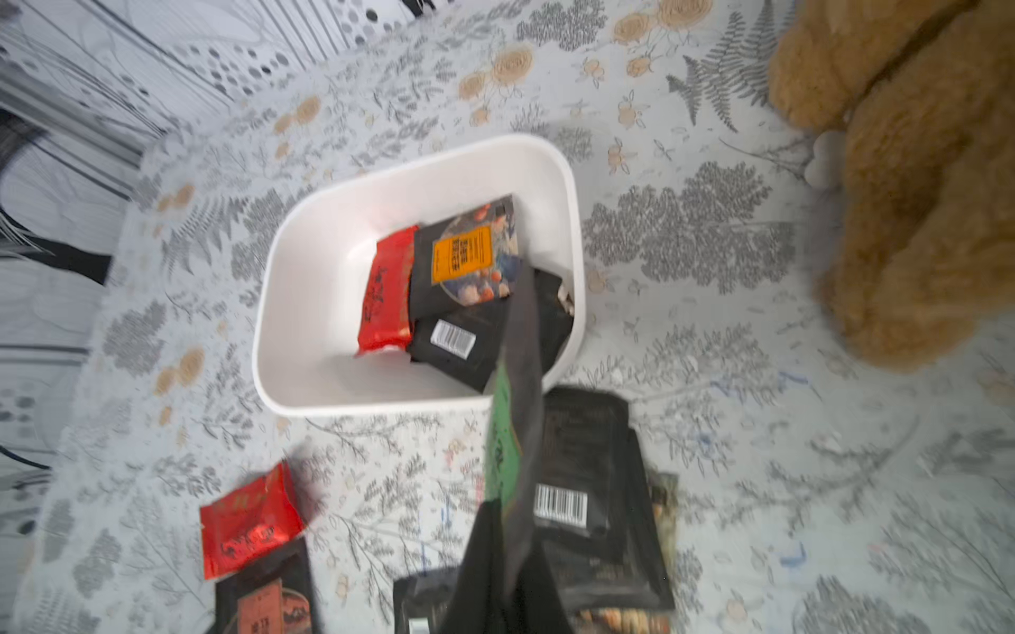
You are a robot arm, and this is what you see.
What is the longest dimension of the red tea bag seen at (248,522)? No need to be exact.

About 3 inches

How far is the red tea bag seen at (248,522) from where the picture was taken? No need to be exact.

About 11 inches

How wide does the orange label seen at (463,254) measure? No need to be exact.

About 2 inches

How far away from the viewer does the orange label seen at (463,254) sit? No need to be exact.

About 11 inches

